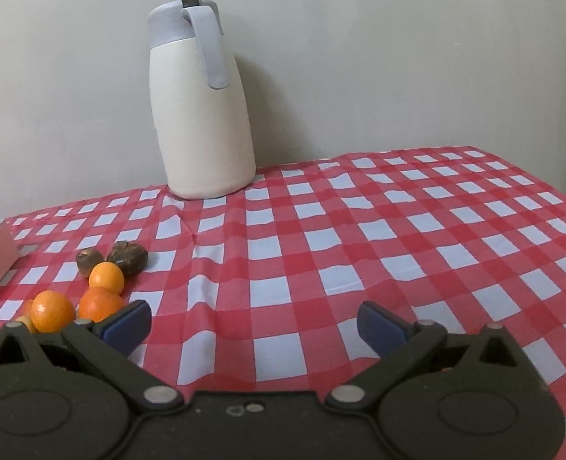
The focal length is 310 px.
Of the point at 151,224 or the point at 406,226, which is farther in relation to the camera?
the point at 151,224

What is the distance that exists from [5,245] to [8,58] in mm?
392

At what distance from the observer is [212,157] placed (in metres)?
0.38

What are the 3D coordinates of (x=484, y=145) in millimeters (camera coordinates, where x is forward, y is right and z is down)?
(562, 433, -177)

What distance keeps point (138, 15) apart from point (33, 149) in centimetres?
32.3

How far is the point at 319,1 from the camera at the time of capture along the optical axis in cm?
41.6

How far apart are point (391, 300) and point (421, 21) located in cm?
50.9

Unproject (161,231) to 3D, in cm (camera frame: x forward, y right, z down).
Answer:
(33.9, -13.6, 0.2)

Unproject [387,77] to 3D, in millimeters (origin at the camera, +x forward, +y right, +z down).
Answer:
(486, 186, -263)

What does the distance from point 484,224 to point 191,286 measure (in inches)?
11.46

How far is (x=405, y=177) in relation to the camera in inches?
16.04

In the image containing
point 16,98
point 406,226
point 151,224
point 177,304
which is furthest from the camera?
point 16,98

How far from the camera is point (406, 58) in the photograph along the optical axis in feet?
1.55

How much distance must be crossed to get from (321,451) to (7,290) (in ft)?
1.25

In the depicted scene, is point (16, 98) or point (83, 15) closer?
point (83, 15)

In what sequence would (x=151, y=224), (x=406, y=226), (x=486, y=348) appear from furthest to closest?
(x=151, y=224)
(x=406, y=226)
(x=486, y=348)

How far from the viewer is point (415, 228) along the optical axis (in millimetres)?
295

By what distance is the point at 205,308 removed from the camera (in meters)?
0.21

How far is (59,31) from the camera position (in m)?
0.37

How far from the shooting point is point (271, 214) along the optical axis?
13.87 inches

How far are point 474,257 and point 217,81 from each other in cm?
29.9

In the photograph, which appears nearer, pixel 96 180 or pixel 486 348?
pixel 486 348

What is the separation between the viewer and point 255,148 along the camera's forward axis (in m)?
0.52
